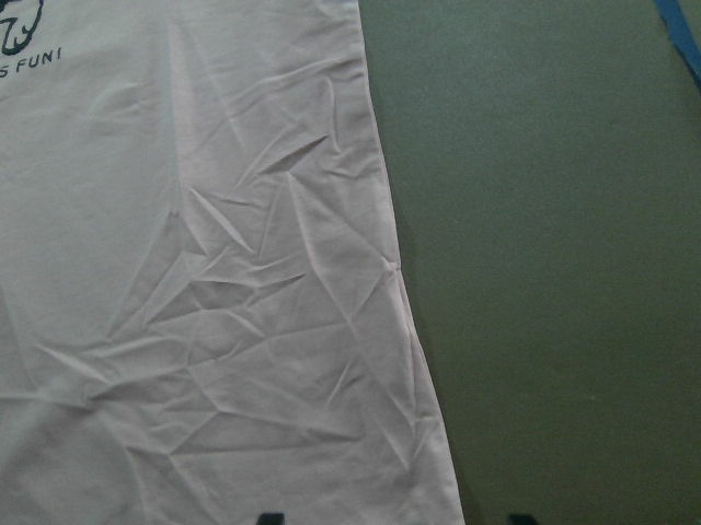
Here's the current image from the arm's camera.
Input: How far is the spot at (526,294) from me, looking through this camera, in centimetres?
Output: Approximately 22.6 cm.
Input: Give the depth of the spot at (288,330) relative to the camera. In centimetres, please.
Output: Approximately 24.4 cm.
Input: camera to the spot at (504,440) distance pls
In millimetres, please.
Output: Approximately 214 mm.
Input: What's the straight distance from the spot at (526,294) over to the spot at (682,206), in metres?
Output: Approximately 0.078 m.
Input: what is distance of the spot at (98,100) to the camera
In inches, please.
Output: Approximately 11.8 in.
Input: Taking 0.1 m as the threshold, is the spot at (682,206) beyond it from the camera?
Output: Yes.
